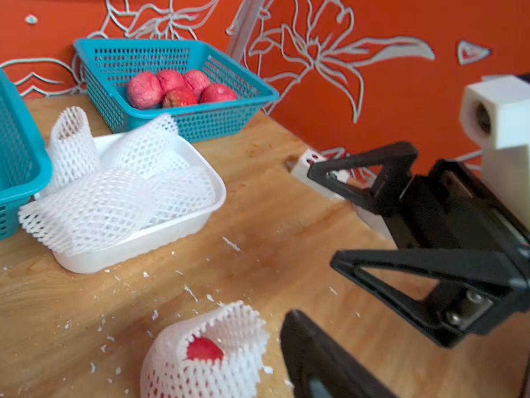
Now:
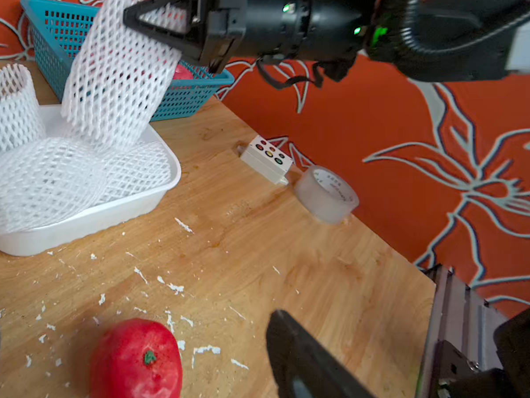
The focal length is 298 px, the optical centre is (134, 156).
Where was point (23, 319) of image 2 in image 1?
[86, 330]
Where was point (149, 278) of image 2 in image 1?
[199, 296]
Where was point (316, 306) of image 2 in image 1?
[381, 330]
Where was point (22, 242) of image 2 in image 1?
[84, 261]
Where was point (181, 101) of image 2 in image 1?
[225, 120]
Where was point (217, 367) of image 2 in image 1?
[270, 387]
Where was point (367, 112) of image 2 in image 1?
[435, 118]
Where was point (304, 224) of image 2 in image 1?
[365, 242]
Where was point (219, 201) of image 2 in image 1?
[269, 219]
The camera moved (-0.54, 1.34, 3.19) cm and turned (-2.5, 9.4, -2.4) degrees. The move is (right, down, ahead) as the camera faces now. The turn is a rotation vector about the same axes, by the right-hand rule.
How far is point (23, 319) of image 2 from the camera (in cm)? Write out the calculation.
Match in image 1: (86, 330)
Lens distortion: small, but non-square pixels can throw off triangulation
Depth by eye: about 26.1 cm
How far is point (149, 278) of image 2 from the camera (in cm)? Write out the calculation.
Match in image 1: (199, 296)
Lens distortion: small, but non-square pixels can throw off triangulation
Depth by eye: about 33.2 cm
